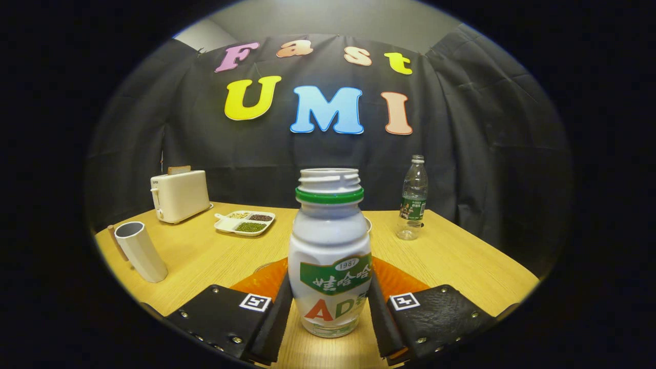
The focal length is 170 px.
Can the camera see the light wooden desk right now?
yes
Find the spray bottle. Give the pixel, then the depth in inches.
The camera can't see the spray bottle from here.
